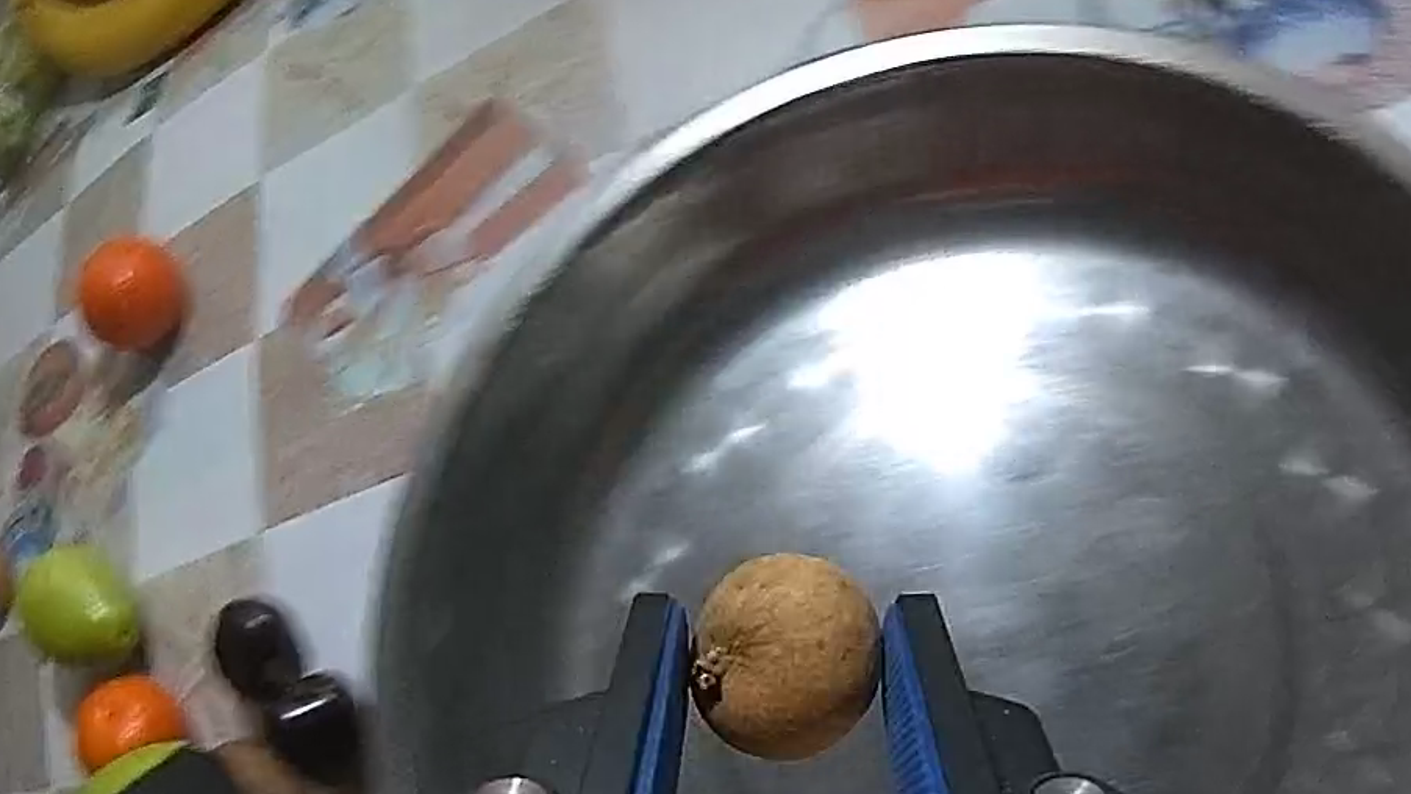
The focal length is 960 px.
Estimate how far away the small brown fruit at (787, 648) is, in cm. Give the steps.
Actual size ≈ 2.7 cm
Edges: (773, 757), (800, 555)
Size in the image = √((800 − 773)² + (757 − 555)²) = 204 px
Depth = focal length × actual size ÷ size in the image = 960 × 2.7 ÷ 204 = 12.7 cm
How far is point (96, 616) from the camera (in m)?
0.22
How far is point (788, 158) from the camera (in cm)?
19.1
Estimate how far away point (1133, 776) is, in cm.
15.4
